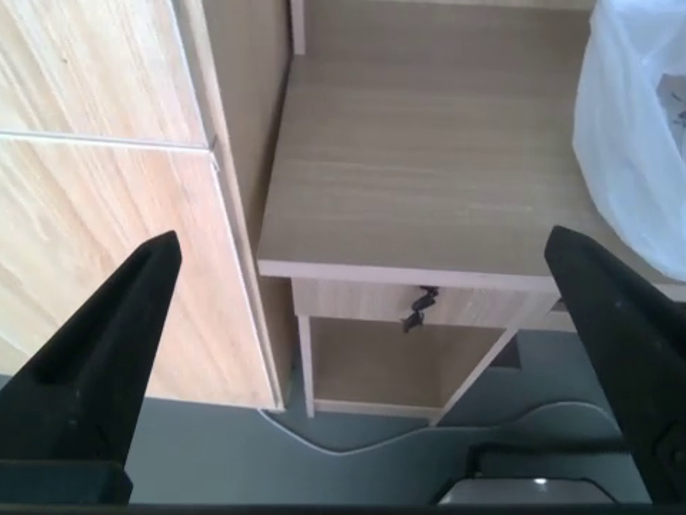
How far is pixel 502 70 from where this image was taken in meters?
0.634

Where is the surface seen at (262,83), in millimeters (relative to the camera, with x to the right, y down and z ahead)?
(-84, -177, 490)

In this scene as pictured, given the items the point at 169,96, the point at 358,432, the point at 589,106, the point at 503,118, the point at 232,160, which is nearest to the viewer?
the point at 169,96

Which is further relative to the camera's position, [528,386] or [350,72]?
[528,386]

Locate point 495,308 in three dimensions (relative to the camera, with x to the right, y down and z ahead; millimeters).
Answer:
(165, 57, 539)

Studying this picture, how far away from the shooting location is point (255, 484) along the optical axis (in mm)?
982

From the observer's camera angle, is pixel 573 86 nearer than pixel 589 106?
No

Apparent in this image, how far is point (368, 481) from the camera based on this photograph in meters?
0.998

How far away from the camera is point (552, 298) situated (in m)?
0.520

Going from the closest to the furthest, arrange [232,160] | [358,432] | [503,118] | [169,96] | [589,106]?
[169,96] → [232,160] → [589,106] → [503,118] → [358,432]

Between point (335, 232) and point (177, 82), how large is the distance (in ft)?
0.665

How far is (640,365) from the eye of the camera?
96 mm

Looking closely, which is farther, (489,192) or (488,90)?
(488,90)

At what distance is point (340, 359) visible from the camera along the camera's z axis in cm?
100.9

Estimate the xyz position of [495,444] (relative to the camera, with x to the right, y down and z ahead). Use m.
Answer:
(0.327, 0.406, 1.056)

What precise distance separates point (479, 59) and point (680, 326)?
0.624 meters

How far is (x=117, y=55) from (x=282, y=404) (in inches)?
32.13

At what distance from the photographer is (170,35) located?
294mm

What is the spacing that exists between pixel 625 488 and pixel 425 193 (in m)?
0.908

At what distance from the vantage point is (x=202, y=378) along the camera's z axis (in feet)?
2.751

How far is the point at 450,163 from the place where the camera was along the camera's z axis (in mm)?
532

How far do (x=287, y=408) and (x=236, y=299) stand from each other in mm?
567

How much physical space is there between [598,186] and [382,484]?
0.769 metres
